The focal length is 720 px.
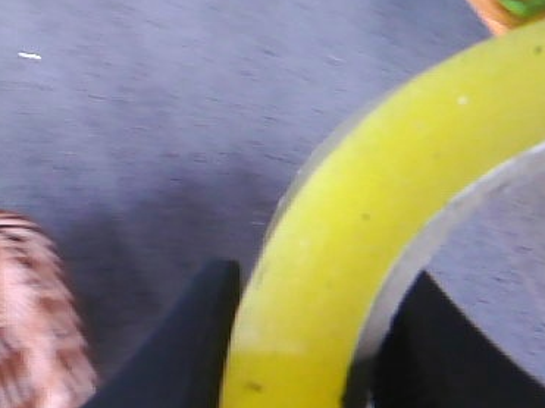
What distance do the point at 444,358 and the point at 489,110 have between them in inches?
1.13

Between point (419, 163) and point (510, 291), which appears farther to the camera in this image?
point (510, 291)

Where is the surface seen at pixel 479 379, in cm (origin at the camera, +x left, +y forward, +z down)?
(-2.2, 7.8, 1.9)

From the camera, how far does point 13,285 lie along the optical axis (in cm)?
34.6

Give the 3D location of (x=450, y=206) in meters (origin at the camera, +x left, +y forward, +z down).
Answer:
(-0.021, 0.084, 0.000)

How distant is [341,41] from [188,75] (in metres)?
0.097

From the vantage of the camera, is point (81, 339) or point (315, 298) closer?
point (315, 298)

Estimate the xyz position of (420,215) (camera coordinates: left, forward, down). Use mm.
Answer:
(-17, 84, 1)

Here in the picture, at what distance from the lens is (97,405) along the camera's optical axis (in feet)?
0.254

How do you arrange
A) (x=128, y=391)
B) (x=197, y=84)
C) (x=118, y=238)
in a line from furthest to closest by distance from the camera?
1. (x=197, y=84)
2. (x=118, y=238)
3. (x=128, y=391)

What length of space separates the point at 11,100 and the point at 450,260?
0.274 metres

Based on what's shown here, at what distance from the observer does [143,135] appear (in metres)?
0.429

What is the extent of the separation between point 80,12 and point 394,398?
16.56 inches

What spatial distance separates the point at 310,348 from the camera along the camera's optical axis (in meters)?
0.087

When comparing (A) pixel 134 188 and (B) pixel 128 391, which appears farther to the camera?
(A) pixel 134 188

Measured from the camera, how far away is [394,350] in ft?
0.307

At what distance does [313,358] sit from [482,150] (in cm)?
3.2

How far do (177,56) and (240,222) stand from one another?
11.8cm

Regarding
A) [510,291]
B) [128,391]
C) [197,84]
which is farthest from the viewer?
[197,84]

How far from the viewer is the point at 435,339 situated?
8.6cm

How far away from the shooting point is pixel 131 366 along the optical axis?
8.5 cm

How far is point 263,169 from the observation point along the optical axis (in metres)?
0.416

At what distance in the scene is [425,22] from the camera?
444mm
